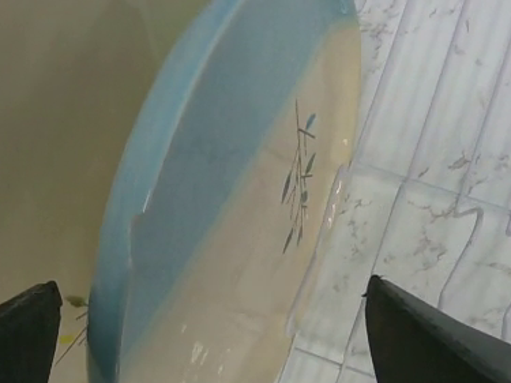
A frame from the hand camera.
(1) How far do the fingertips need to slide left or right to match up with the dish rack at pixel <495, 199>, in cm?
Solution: right 16.6 cm
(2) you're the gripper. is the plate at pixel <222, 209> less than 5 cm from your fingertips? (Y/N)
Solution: Y
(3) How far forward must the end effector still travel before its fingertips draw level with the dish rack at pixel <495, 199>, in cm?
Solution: 13.0 cm
